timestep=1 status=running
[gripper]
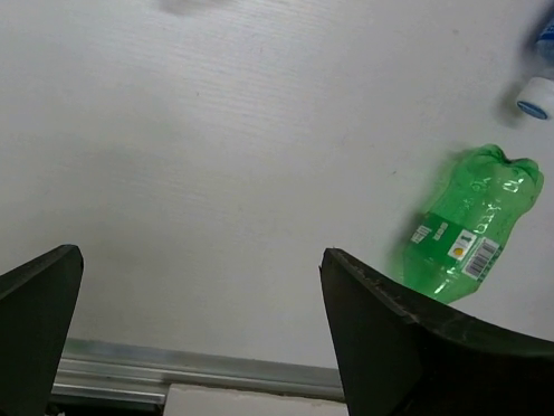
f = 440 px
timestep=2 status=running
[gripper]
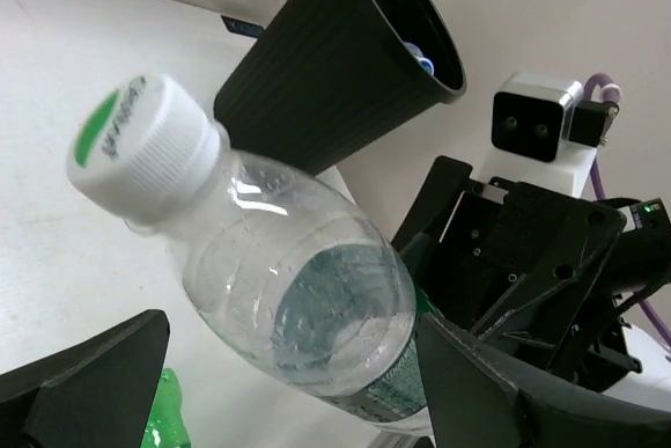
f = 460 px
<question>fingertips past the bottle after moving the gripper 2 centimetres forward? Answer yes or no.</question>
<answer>yes</answer>
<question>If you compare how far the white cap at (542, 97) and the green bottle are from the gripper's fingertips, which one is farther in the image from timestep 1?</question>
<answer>white cap</answer>
